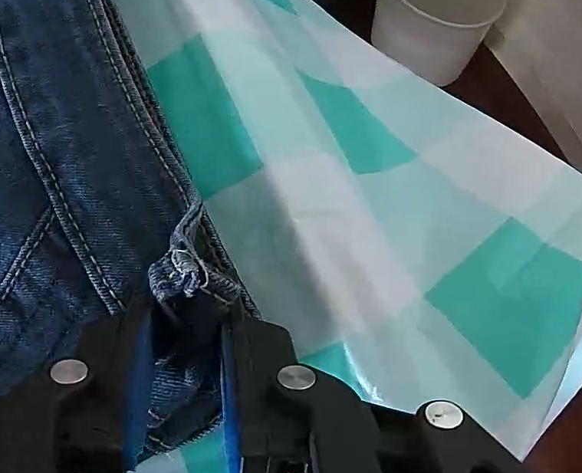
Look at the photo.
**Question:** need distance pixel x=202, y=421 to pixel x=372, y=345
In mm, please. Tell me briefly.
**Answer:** Around 52 mm, point to point.

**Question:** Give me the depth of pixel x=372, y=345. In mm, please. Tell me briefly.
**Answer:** 135 mm, roughly.

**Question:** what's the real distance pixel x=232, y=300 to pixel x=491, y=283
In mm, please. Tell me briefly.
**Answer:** Around 109 mm, point to point.

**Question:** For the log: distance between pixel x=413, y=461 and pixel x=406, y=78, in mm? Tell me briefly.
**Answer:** About 236 mm, straight-line.

